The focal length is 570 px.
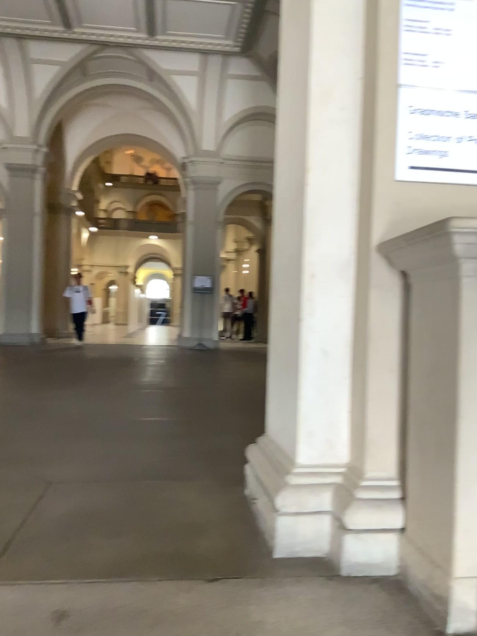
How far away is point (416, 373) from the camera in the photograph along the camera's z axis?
5.17 feet

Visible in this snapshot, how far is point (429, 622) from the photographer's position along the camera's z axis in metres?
1.46

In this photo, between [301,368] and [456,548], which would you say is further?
[301,368]

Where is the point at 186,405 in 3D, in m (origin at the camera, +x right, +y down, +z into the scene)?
(-0.44, 0.73, 4.76)

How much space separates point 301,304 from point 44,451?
1.88 meters

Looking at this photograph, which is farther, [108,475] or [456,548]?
[108,475]

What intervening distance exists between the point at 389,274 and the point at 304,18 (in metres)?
0.94

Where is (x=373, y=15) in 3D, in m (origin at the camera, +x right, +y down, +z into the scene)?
(0.46, -1.04, 1.97)

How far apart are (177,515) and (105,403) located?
2.63 meters

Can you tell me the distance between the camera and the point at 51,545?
1.86m

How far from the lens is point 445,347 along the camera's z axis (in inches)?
62.1

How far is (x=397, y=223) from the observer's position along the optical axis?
1857mm

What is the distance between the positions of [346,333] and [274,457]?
1.89ft

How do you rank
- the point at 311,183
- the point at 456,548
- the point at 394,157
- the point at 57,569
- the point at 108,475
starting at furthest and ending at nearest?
the point at 108,475
the point at 311,183
the point at 394,157
the point at 57,569
the point at 456,548

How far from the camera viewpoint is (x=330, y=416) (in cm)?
196

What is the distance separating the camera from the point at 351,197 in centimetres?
197

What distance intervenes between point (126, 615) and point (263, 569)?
475 mm

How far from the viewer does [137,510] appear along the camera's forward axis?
7.28ft

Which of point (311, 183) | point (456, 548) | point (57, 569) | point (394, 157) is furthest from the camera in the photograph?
point (311, 183)

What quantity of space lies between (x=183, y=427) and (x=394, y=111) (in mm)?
2644

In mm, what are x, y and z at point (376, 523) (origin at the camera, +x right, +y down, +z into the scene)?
(419, 628, 1749)

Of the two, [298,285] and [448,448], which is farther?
[298,285]

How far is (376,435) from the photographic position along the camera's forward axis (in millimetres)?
1877
